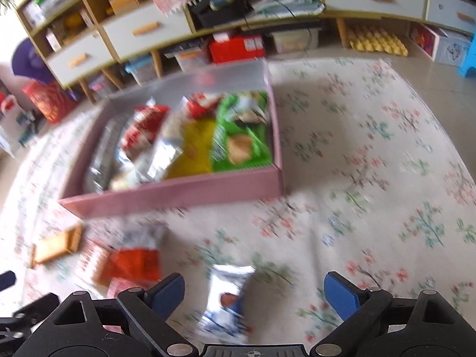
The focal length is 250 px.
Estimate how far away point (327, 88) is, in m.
0.307
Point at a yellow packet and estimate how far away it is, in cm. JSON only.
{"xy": [195, 162], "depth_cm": 24.5}
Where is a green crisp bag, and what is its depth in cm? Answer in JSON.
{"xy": [240, 137], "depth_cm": 22.8}
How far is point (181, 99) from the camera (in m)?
0.337
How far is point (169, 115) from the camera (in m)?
0.271
